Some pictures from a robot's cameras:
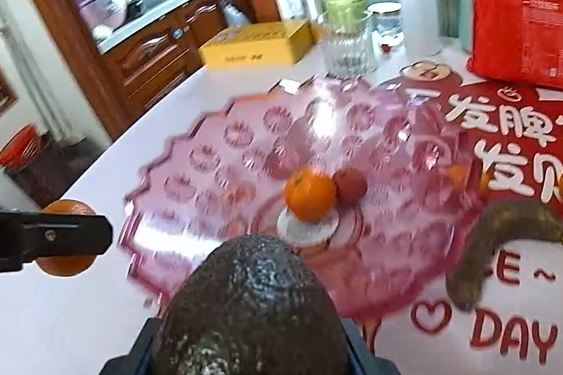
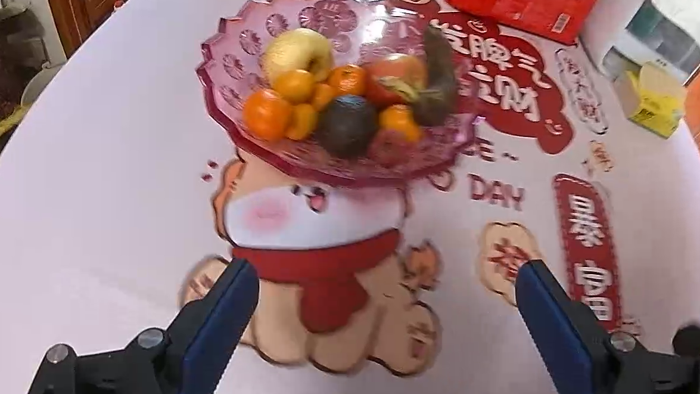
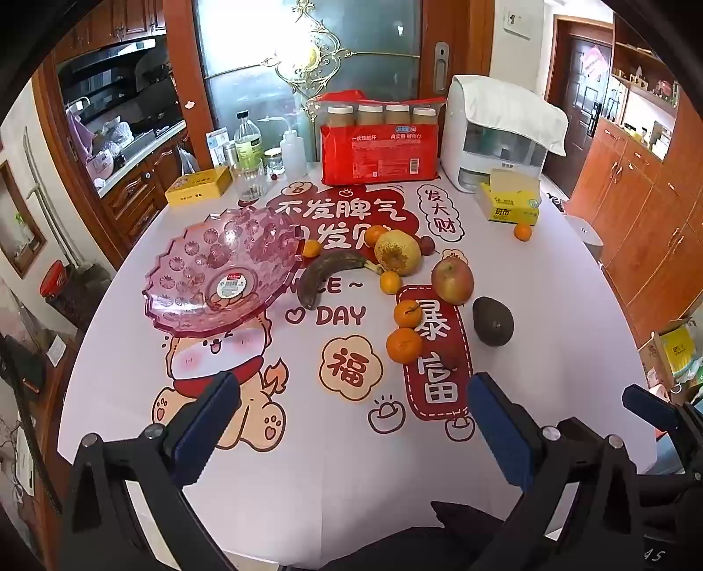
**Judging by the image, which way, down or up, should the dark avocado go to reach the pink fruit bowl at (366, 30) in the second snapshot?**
up

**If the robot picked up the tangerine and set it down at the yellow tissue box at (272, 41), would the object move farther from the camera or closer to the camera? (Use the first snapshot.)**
farther

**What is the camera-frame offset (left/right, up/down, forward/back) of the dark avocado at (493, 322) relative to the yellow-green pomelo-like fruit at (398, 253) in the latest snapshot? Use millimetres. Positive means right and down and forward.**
120, 98, -68

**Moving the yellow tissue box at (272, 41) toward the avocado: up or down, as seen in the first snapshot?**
down

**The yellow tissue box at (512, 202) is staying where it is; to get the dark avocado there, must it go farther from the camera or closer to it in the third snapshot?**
farther

